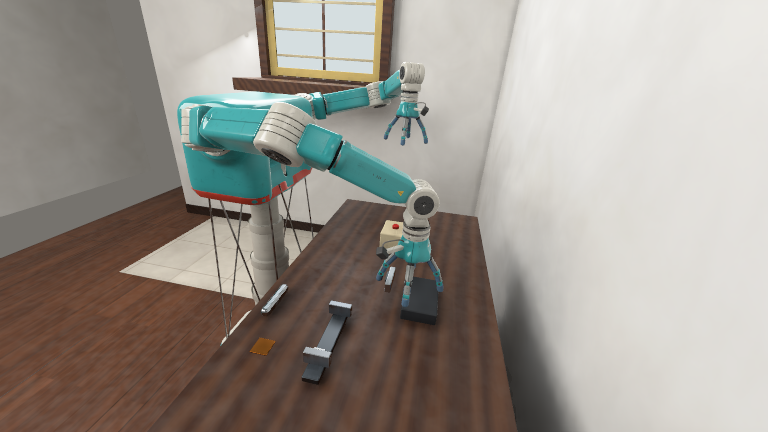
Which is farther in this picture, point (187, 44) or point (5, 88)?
point (5, 88)

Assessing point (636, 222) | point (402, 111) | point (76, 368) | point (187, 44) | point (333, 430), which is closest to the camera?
point (333, 430)

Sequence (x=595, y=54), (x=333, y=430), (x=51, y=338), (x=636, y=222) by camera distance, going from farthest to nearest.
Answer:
(x=51, y=338)
(x=595, y=54)
(x=636, y=222)
(x=333, y=430)

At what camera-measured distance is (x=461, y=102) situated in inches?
83.52

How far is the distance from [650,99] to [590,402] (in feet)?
1.785

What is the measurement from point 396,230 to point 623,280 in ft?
1.899

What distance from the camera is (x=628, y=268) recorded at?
50.6cm

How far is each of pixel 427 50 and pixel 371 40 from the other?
1.257 feet

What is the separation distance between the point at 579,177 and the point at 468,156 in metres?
1.582

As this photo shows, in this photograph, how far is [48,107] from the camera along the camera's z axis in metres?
2.906

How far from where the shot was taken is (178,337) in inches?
65.09

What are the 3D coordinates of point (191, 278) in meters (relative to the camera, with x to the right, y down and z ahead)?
(-1.327, 0.431, 2.096)

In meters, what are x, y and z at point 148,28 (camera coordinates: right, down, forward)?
(-1.818, -1.448, 2.347)

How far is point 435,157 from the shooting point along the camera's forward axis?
2312 mm

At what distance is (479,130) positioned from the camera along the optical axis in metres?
2.172

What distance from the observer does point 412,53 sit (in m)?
2.058

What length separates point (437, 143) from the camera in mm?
2267

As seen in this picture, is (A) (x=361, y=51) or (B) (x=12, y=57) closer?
(A) (x=361, y=51)

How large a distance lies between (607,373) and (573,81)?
2.411 feet

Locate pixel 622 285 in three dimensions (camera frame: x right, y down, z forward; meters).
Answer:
(0.404, 0.118, 0.515)

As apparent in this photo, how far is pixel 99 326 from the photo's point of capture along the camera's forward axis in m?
1.686

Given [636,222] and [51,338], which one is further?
[51,338]

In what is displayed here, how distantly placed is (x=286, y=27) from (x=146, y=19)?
45.92 inches
